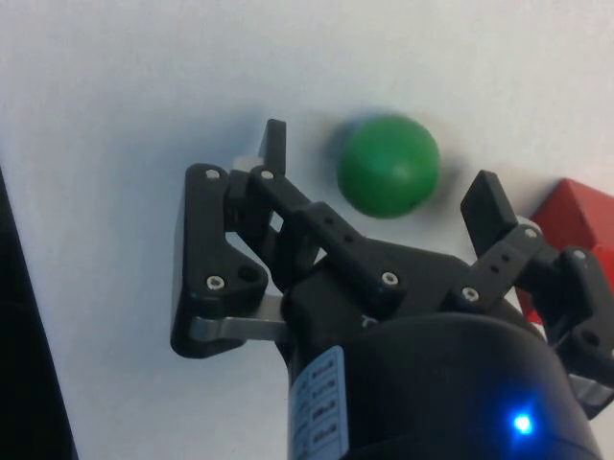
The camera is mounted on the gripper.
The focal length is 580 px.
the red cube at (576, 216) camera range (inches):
9.9
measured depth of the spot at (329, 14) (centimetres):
23.1
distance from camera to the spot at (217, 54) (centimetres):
24.5
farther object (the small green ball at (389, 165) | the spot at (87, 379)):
spot at (87, 379)
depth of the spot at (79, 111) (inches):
10.5
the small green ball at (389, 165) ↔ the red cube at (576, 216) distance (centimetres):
8.8
